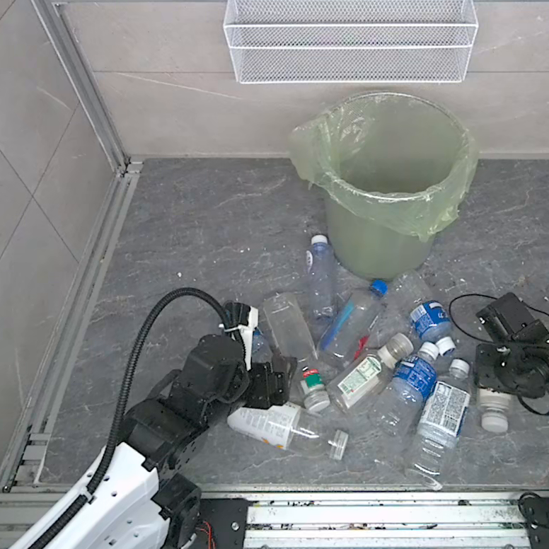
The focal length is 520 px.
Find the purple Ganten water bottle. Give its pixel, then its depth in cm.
(321, 265), 102.8 cm
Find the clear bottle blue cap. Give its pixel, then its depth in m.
(356, 313), 0.957 m
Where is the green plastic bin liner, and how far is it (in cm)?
(390, 154), 101.5 cm
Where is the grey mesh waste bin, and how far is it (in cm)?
(374, 248), 97.1 cm
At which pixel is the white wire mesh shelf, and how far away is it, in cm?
(346, 42), 95.3 cm
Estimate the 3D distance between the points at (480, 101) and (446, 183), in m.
0.41
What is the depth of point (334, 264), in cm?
103.3
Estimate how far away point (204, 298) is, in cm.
67.2
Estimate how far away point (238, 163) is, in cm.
122.6
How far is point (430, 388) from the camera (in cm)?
83.3
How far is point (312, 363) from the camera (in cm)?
88.7
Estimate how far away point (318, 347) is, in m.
0.89
